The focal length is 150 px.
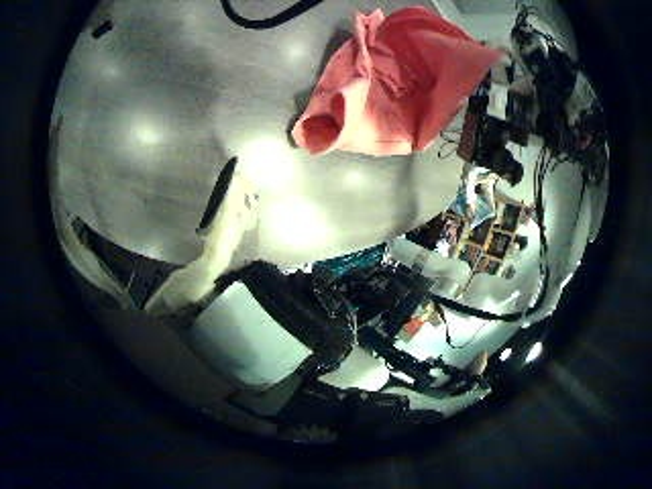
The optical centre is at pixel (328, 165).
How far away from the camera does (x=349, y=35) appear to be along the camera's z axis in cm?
21.6

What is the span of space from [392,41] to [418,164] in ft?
1.04

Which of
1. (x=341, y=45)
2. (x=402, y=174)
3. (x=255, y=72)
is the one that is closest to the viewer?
(x=255, y=72)

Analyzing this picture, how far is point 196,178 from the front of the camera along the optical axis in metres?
0.14

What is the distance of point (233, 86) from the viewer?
147mm

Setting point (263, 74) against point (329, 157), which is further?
point (329, 157)

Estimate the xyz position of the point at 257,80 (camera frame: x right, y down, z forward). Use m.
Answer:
(-0.085, -0.101, 0.160)

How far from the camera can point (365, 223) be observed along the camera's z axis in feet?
1.01

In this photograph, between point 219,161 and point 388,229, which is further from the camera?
point 388,229

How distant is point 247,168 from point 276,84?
4.29 inches

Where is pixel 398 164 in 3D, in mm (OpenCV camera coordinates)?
(162, -2, 339)

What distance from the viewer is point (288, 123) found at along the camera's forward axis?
7.50 inches

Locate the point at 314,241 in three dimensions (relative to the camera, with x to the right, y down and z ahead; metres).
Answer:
(-0.023, 0.129, 0.244)

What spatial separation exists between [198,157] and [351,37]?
0.967ft

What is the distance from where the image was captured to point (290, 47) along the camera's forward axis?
6.77 inches

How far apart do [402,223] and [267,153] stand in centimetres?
40.3

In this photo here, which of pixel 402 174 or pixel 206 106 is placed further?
pixel 402 174

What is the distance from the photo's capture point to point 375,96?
24.5 centimetres

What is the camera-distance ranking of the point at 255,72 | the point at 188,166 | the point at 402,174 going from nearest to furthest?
the point at 188,166, the point at 255,72, the point at 402,174

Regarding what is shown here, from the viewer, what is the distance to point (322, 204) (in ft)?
0.79

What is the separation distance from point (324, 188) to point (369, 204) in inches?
4.74

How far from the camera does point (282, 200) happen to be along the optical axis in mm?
203

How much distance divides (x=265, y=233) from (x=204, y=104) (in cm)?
18.0
